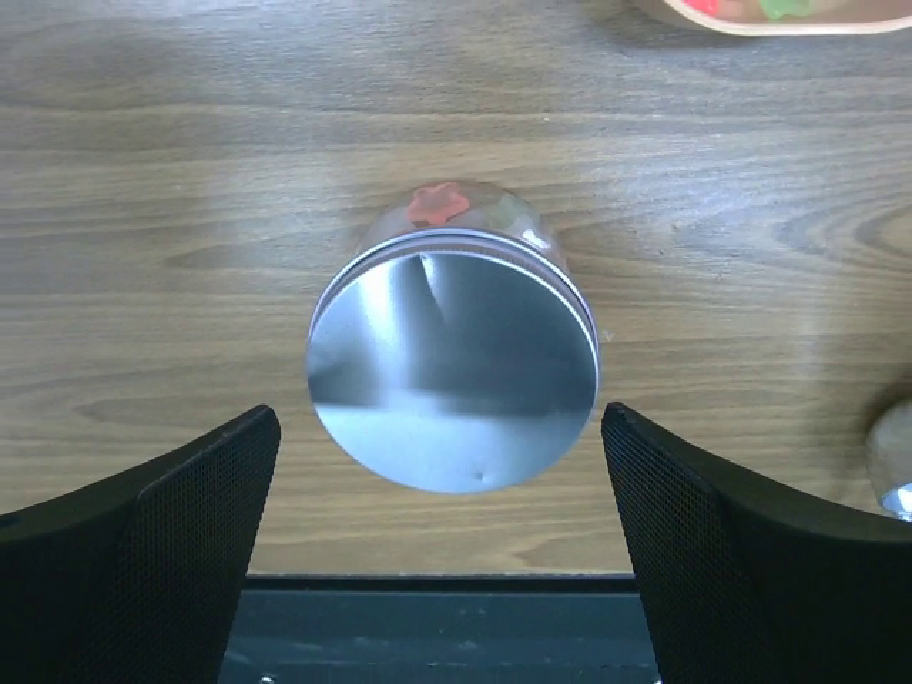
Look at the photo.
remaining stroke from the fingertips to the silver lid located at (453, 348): 1.5 centimeters
